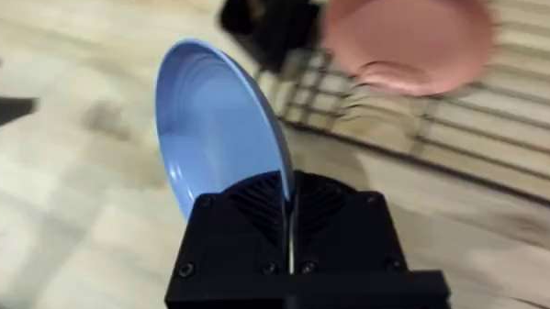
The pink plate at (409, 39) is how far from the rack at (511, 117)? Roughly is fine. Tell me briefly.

The distance is about 158mm.

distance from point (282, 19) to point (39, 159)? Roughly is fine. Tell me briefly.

Somewhere around 452mm.

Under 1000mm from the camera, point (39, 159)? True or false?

True.

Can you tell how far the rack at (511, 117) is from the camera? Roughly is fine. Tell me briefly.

388mm from the camera.

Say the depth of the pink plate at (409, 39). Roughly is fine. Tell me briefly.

365mm.

